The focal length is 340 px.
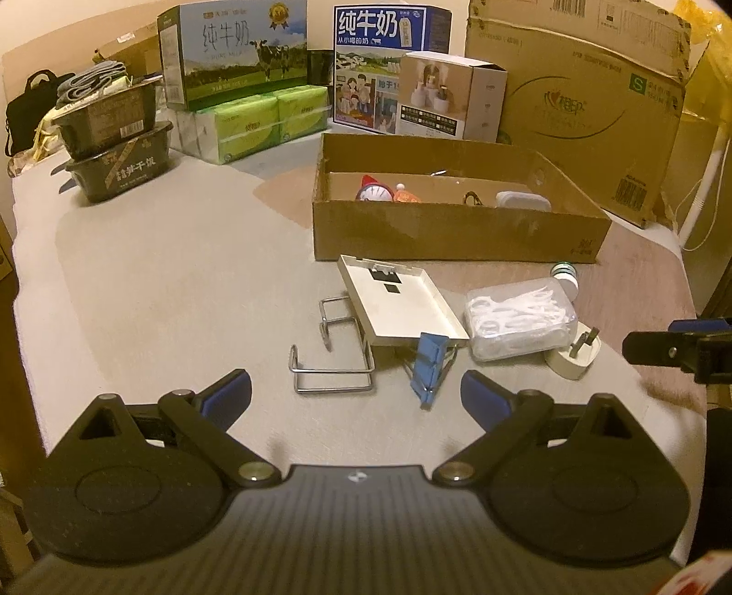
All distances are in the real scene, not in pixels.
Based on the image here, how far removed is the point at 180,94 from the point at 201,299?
41.4 centimetres

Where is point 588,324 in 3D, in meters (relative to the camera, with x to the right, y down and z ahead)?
(0.222, 0.034, 0.274)

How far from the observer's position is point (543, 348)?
227 mm

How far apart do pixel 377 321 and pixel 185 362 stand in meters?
0.147

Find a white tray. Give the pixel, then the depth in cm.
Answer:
[396, 300], 26.3 cm

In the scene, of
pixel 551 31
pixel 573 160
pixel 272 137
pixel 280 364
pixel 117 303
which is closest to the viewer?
pixel 280 364

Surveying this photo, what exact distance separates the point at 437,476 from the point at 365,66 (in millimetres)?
691

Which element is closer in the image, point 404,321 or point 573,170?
point 404,321

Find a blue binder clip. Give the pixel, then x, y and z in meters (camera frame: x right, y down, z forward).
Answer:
(428, 366), at (0.044, 0.049, 0.207)

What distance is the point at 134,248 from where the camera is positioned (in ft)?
1.101

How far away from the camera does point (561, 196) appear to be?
39.9cm

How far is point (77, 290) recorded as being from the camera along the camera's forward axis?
0.913 ft

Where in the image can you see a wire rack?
[331,375]

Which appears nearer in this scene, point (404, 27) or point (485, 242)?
point (485, 242)

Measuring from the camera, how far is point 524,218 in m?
0.296

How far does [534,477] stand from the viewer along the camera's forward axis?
5.2cm

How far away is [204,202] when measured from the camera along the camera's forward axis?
1.360 feet

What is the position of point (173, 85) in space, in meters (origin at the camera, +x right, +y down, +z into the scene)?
(-0.323, -0.358, 0.456)

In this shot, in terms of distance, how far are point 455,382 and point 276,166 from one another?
419 mm

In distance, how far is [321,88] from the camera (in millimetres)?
589
